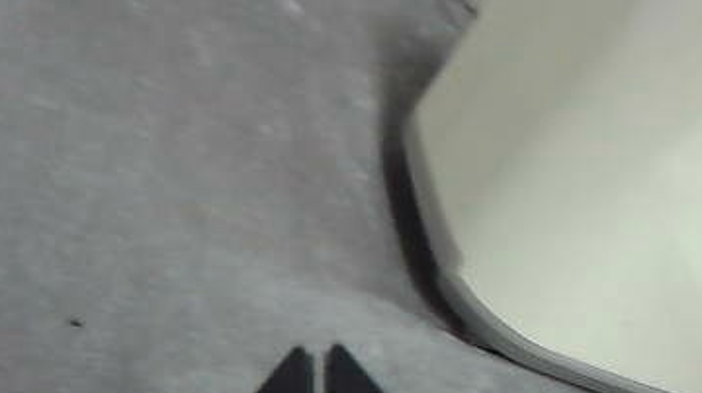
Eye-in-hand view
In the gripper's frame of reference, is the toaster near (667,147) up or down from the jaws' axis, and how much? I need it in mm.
down 22 millimeters
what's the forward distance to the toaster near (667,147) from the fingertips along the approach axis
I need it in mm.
153 millimeters
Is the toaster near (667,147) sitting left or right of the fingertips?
right
